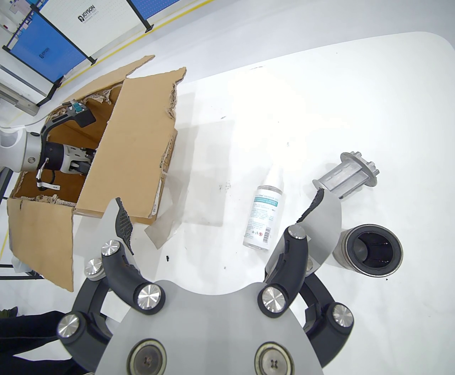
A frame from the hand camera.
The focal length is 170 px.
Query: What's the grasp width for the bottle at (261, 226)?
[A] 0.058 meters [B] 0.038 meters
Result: B
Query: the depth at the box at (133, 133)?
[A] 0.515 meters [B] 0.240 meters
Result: B
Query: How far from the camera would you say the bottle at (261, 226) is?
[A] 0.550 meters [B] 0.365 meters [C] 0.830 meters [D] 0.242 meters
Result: D
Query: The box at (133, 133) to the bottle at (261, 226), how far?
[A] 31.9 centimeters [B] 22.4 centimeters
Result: B
